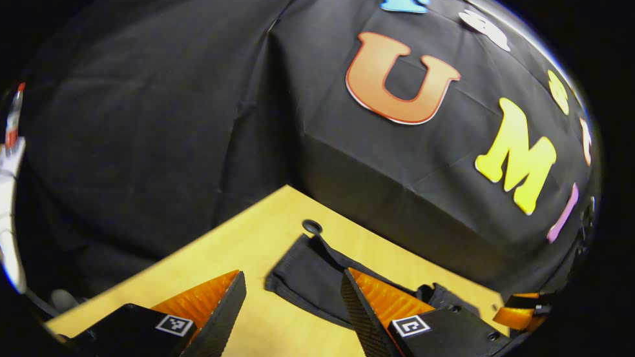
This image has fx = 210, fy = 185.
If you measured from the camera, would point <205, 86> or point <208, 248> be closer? point <208, 248>
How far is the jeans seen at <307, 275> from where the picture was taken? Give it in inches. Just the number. 12.3
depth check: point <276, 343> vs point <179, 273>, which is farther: point <179, 273>
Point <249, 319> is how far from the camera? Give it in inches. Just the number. 7.6
